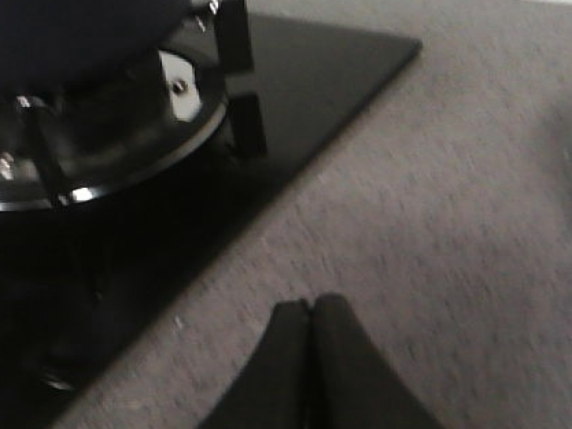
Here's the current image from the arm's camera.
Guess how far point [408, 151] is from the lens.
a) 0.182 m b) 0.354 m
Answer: b
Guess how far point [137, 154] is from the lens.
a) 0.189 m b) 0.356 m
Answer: b
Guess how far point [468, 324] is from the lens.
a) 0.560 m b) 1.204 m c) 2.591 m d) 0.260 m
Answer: d
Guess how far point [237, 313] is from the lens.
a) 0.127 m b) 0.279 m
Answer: b
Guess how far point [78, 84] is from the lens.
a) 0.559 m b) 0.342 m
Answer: b
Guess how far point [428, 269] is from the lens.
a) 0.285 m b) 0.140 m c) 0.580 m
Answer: a
